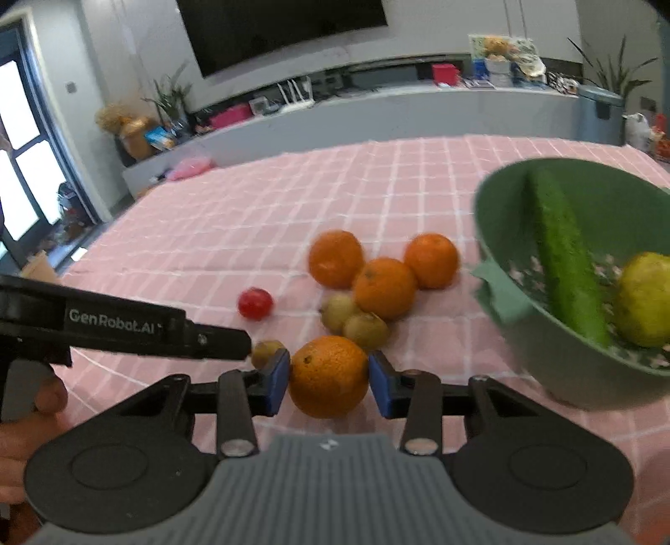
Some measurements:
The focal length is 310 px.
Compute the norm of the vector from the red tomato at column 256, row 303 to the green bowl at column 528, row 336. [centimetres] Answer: 19.3
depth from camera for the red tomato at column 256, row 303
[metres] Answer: 0.243
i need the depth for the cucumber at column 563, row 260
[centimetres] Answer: 15.0
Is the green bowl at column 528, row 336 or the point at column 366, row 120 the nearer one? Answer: green bowl at column 528, row 336
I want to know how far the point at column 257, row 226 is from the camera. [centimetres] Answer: 38.0
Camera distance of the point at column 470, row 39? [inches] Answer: 47.4
